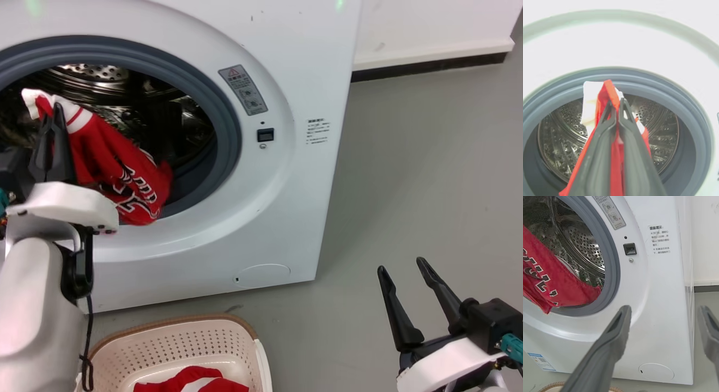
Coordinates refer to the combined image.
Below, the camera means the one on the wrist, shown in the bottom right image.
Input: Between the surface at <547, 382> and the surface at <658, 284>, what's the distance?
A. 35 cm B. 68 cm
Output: B
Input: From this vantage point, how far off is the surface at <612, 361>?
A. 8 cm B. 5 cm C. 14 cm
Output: A
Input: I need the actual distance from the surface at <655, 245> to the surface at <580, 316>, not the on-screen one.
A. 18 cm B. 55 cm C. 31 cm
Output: C
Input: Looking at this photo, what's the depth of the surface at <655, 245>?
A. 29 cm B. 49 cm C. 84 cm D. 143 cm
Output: A
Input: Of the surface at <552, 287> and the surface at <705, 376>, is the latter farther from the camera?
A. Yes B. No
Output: A
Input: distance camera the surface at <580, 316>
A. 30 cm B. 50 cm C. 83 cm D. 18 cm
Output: B
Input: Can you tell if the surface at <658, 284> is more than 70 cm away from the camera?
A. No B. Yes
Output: A
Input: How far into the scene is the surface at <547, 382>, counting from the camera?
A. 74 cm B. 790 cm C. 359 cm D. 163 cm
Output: A
